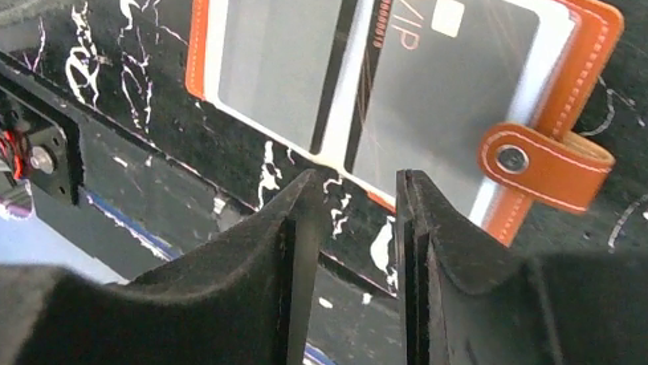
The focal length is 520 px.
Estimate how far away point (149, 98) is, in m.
0.269
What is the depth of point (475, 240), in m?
0.091
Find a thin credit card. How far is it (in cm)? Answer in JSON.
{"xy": [448, 45], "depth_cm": 16.3}
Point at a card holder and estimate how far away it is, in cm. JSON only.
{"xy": [387, 49], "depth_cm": 17.5}
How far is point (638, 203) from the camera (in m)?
0.167
